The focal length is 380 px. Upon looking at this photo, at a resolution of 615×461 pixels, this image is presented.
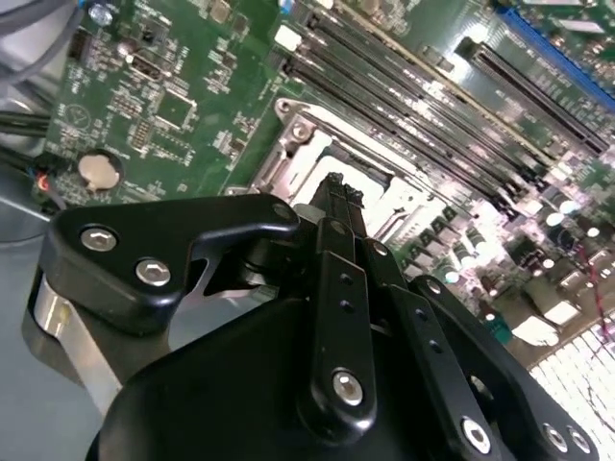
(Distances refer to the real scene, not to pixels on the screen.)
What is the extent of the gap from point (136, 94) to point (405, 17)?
129mm

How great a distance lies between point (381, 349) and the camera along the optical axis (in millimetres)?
86

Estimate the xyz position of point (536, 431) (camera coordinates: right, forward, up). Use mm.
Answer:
(46, 76, -41)

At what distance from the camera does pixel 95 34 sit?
167mm

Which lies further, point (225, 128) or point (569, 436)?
point (225, 128)

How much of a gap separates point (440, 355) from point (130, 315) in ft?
0.203

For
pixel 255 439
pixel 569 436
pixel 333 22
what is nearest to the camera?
pixel 255 439

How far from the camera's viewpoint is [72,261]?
0.066 metres

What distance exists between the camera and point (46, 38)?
0.181m

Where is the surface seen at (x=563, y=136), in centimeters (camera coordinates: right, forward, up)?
(12.8, 18.7, 4.6)

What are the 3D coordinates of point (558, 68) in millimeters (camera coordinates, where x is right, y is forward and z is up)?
(117, 174, 74)

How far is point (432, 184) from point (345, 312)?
147 mm

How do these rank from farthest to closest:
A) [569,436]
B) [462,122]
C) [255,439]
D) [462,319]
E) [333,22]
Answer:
[462,122] > [333,22] > [462,319] > [569,436] > [255,439]

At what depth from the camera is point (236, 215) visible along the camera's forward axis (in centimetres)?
10.0

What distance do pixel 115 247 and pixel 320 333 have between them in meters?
0.042

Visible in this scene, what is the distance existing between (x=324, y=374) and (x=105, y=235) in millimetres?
49

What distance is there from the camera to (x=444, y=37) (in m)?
0.169

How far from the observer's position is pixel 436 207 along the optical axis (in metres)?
0.216

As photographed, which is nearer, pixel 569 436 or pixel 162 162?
pixel 569 436

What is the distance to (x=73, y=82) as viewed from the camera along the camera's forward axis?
0.586ft

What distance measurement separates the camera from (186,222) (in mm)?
89

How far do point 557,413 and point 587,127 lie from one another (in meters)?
0.156

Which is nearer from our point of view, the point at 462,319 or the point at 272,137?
the point at 462,319
